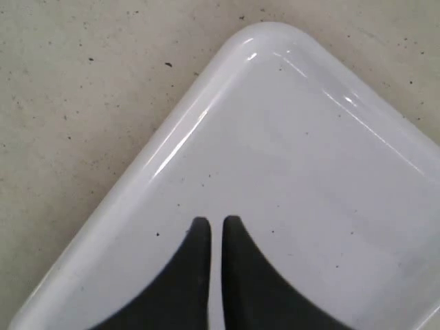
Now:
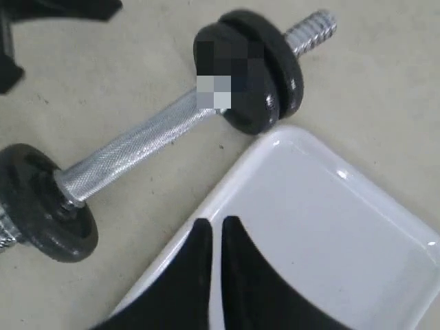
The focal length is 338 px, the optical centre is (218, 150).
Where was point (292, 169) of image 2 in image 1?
[279, 96]
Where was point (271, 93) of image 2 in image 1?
out of view
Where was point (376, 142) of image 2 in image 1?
[414, 48]
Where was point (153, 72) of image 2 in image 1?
out of view
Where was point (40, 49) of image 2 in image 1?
out of view
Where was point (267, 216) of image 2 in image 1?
[241, 166]
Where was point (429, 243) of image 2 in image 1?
out of view
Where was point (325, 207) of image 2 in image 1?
[327, 151]
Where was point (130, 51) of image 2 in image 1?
out of view
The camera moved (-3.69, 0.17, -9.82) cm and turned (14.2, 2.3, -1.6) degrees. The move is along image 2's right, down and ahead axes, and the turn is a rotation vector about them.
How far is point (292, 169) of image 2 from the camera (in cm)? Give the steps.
Same point in image 1: (279, 96)
Lens distortion: small
Corrected for the turn = (279, 96) rotated by (-14.2, -2.3, 1.6) degrees = (265, 182)
Disparity in x = 265 - 292 = -27 px
Pixels from centre = 265 - 218 = 47 px
Depth = (focal length * move right - pixels from centre * move ahead) / disparity = (338 * (-3.69) - 47 * (-9.82)) / (-27) = (-1247.22 - (-461.54)) / (-27) = -785.68 / (-27) = 29.1 cm
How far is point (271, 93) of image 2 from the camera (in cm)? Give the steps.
Same point in image 1: out of view, so can't triangulate
Estimated depth: about 21.4 cm
